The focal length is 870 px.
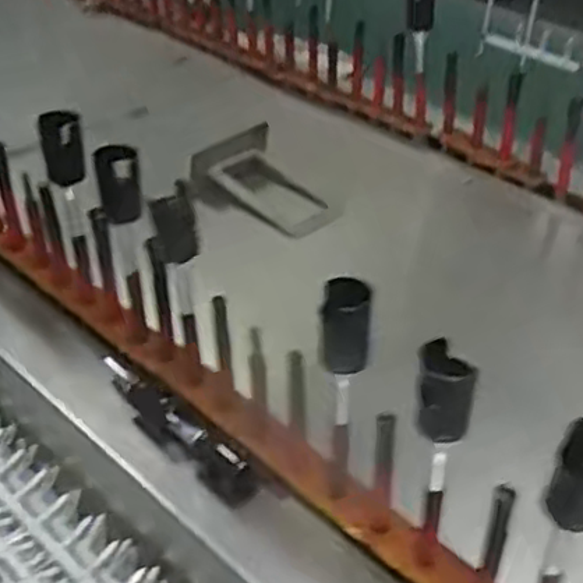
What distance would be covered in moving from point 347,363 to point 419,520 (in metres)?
0.16

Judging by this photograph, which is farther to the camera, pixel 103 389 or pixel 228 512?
pixel 103 389

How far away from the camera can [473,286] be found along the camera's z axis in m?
1.21

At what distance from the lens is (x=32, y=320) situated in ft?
3.37

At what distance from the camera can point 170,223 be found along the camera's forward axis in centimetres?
81.3

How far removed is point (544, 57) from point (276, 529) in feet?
3.48

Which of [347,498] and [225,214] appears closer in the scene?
[347,498]

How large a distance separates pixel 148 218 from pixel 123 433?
0.23m

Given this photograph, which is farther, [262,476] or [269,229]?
[269,229]

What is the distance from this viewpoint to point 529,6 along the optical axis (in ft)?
8.56

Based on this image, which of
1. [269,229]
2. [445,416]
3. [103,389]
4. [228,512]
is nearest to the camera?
[445,416]

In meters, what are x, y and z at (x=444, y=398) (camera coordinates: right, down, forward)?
(0.107, 0.075, 0.597)

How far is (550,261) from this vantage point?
1.21 meters

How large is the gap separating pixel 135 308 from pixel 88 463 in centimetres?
17.5

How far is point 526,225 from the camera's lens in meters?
1.24

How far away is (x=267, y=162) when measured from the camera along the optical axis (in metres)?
1.26

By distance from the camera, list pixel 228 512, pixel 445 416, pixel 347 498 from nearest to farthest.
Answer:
pixel 445 416 → pixel 347 498 → pixel 228 512

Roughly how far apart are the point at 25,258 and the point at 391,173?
0.57m

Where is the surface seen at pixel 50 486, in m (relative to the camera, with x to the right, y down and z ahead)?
(-0.261, 0.212, 0.951)

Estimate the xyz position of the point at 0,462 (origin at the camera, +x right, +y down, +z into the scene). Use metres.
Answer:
(-0.327, 0.193, 0.992)

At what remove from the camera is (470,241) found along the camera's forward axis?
125.3cm

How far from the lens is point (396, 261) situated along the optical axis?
1.23m

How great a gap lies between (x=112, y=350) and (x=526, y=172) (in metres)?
0.67
